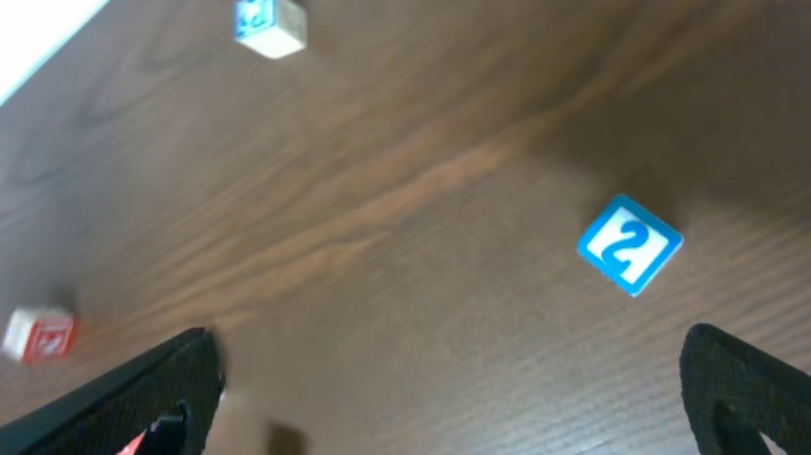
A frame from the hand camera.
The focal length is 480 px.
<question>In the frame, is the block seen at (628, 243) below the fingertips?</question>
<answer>no</answer>
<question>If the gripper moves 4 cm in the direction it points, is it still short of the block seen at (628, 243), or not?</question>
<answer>yes</answer>
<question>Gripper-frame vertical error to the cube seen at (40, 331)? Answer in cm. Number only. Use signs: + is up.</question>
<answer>-17.2</answer>
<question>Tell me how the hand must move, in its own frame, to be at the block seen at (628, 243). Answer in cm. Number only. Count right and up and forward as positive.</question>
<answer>[7.1, -2.4, 8.7]</answer>
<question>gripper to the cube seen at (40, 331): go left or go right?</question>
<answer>left</answer>
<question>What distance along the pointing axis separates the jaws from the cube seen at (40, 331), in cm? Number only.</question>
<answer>20.2</answer>
